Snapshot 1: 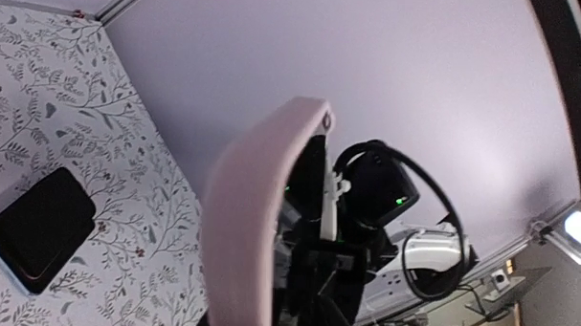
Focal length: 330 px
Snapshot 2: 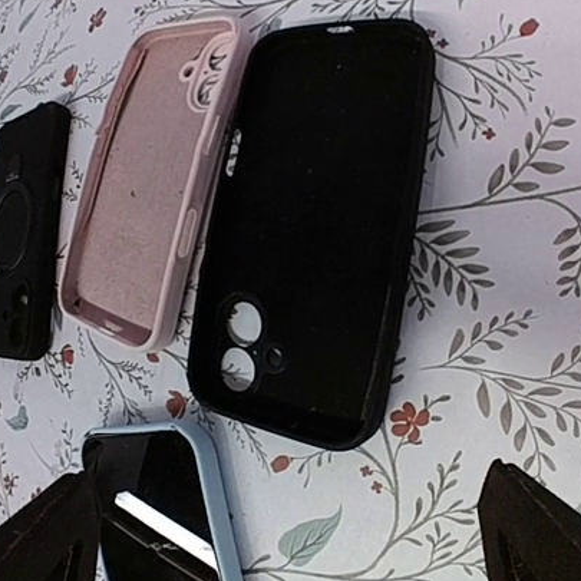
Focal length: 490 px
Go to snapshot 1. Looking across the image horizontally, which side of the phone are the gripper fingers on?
right
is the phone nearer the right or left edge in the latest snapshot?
left
